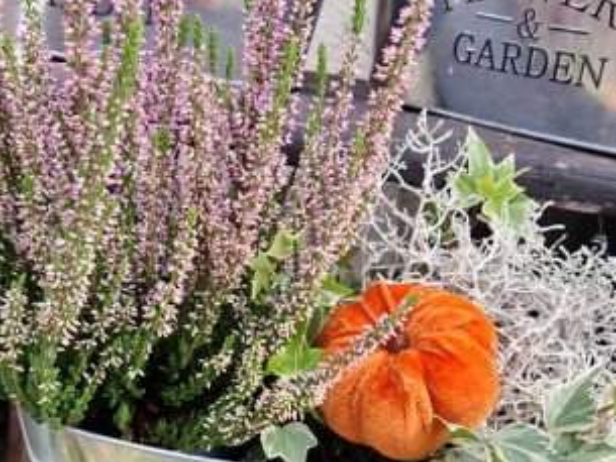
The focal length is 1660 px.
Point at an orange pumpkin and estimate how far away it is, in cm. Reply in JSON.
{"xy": [411, 370], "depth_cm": 91.6}
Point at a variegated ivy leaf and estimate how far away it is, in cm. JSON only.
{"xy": [493, 186], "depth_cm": 96.6}
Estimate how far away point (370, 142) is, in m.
0.865
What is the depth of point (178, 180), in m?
0.885
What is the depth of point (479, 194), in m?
0.972
